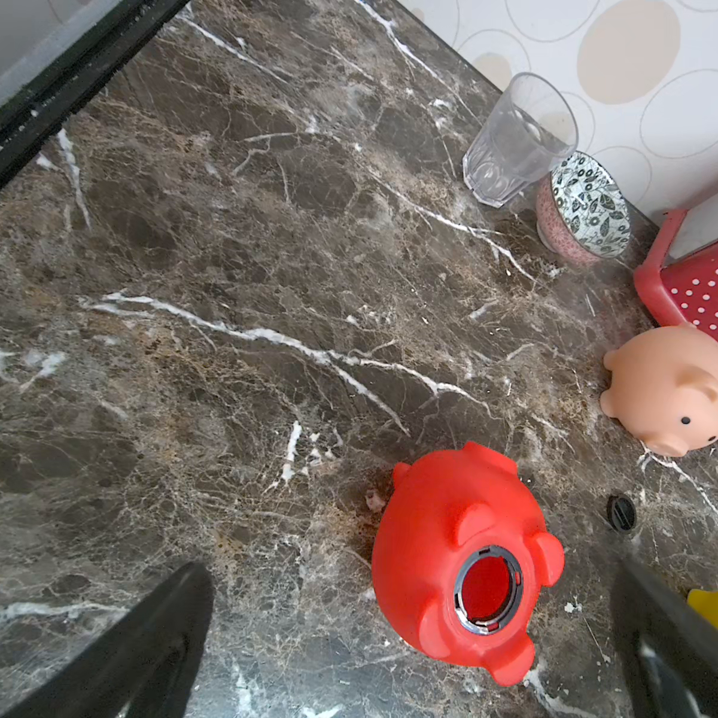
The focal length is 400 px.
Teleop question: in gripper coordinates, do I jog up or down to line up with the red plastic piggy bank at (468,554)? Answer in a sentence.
Move down.
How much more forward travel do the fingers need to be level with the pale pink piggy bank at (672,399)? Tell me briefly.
Still 24.5cm.
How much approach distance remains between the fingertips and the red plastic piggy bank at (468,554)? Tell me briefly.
Roughly 8.7cm.
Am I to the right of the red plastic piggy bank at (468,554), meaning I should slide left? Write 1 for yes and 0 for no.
0
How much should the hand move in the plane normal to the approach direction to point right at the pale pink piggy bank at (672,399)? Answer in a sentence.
It's 23.7cm to the right and 10.7cm down in the gripper's frame.
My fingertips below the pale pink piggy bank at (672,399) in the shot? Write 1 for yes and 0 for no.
1.
